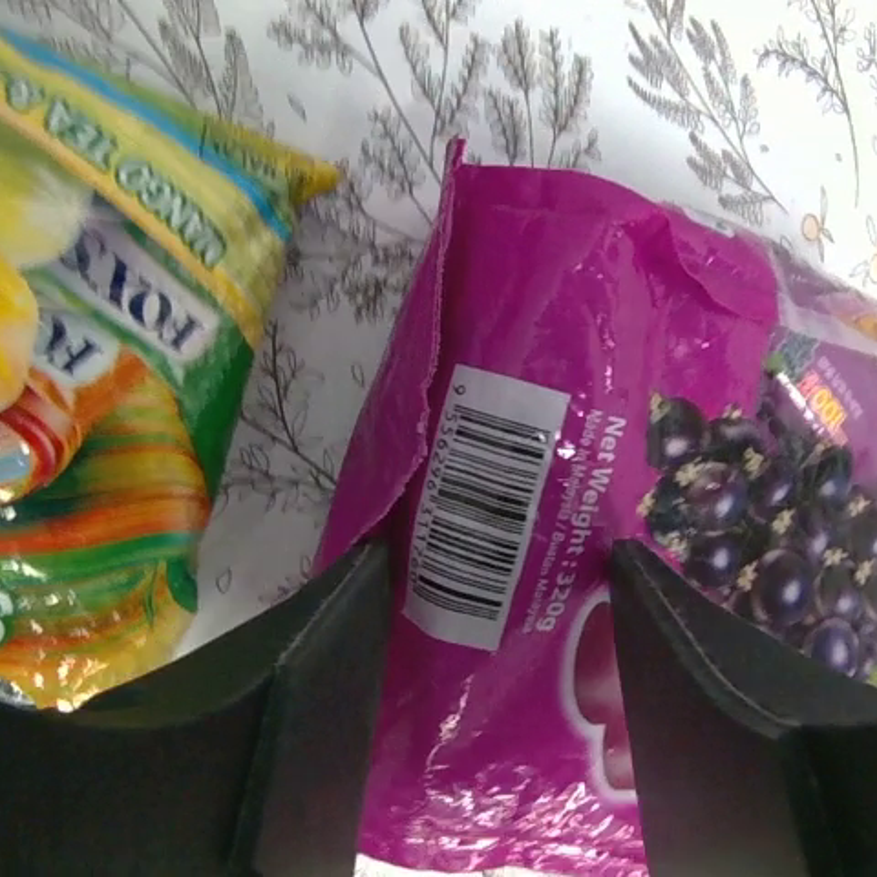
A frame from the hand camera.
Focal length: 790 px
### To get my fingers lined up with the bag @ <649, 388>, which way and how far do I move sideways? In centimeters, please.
2.5 cm to the right.

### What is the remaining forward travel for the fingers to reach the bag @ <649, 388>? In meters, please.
About 0.014 m along the axis.

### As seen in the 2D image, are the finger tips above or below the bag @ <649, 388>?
The finger tips appear below the bag @ <649, 388> in the 2D image.

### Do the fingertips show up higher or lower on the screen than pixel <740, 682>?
The fingertips are higher in the image.

